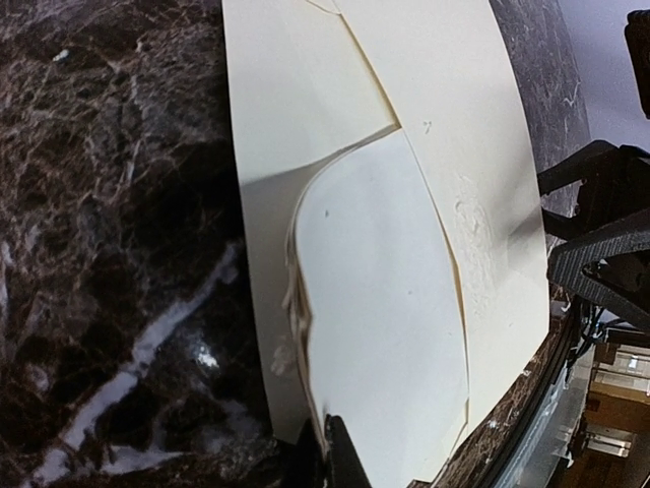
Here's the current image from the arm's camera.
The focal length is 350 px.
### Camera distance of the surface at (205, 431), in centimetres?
7.5

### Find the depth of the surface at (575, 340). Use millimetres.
356

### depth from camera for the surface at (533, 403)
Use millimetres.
263

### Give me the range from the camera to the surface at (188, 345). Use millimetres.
72

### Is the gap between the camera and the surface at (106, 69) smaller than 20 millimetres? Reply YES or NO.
NO

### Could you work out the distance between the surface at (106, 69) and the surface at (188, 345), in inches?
2.4

